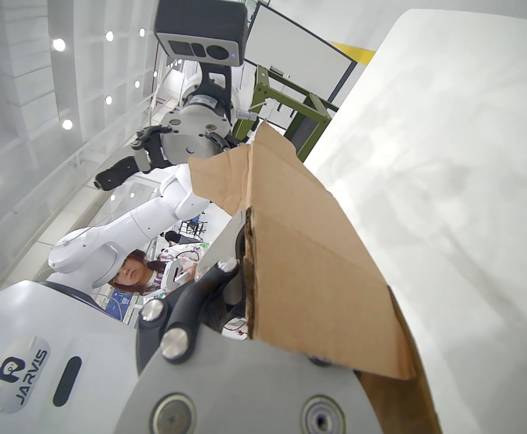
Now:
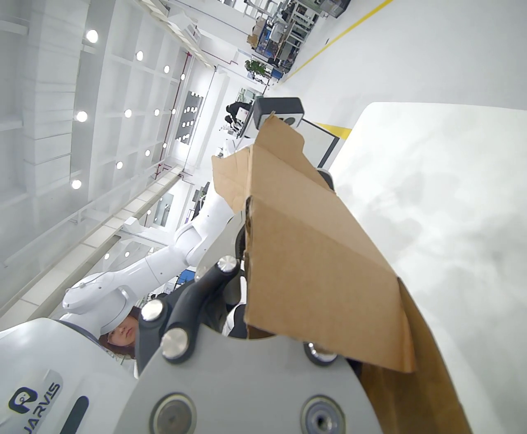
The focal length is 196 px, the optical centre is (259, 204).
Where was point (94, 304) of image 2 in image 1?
[81, 261]
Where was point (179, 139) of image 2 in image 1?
[171, 66]
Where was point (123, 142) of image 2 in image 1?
[109, 72]
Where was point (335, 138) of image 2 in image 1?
[352, 62]
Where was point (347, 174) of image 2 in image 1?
[368, 111]
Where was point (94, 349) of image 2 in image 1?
[84, 309]
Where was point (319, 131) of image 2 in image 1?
[333, 52]
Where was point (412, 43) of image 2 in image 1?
out of view
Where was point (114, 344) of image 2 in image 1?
[121, 283]
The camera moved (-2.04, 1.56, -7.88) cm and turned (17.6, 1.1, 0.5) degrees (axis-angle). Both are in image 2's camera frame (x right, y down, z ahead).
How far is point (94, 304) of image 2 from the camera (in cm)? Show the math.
Same point in image 1: (81, 261)
Lens distortion: too large to triangulate
Estimated depth ≈ 42.1 cm
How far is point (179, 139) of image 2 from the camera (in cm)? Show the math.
Same point in image 1: (171, 66)
Lens distortion: small
Without the rotation = (171, 66) rotated by (-17.6, -1.1, -0.5) degrees = (179, 142)
Disparity in y = 142 − 139 = 3 px, too small to triangulate
Estimated depth ≈ 611.7 cm
